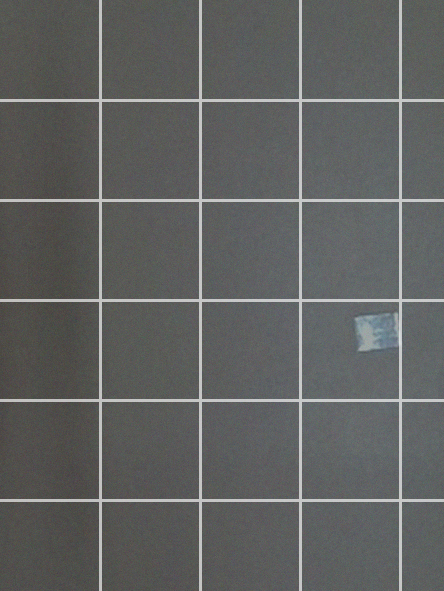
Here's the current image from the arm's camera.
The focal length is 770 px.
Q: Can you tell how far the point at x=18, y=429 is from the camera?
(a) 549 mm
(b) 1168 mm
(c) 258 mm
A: a
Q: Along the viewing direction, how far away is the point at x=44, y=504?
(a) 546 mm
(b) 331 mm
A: a
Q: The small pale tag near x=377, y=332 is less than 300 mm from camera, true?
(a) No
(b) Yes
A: a
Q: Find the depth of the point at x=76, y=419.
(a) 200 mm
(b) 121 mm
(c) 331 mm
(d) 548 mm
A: d
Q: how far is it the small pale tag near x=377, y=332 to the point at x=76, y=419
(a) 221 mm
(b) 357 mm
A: a
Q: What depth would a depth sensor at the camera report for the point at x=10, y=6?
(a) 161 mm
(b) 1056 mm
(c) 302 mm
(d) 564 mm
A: d
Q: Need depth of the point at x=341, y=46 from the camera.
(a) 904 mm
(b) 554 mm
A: b
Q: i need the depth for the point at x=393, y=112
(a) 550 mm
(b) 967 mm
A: a
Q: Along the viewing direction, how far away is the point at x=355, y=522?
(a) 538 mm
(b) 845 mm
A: a
